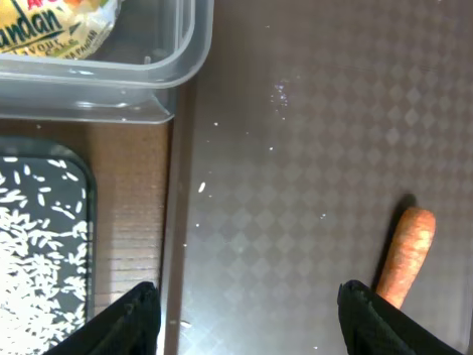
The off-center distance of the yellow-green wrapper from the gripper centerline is 10.9 centimetres left.
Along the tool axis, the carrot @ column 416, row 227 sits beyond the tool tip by 13.9 centimetres.
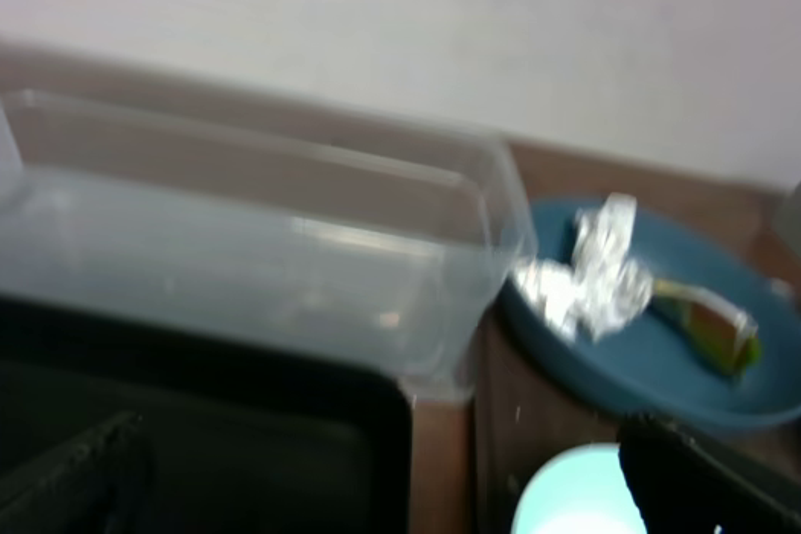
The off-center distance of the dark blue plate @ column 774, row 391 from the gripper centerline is 23.2 centimetres right.
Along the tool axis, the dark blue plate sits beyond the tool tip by 15.7 centimetres.
